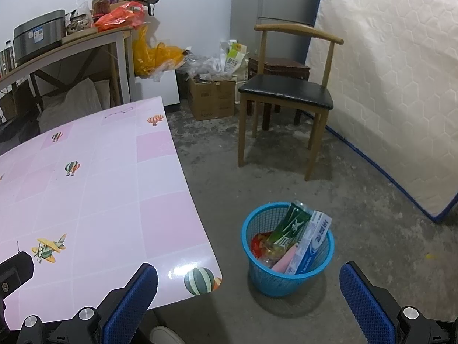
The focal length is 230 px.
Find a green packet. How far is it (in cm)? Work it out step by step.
Position in the image: (295, 219)
Edge pixels: (276, 247), (303, 206)
Apparent size = sqrt((303 - 276)**2 + (247 - 206)**2) = 49 px
Physical size ~ 13.5 cm
Distance from the camera = focal length * physical size / apparent size = 230 * 13.5 / 49 = 63.4 cm
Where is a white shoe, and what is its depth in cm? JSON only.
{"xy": [162, 336], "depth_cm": 50.1}
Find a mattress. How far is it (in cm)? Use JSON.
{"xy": [422, 86], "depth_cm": 79.6}
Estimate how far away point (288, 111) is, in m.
1.67
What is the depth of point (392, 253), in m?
0.80
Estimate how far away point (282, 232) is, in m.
0.61
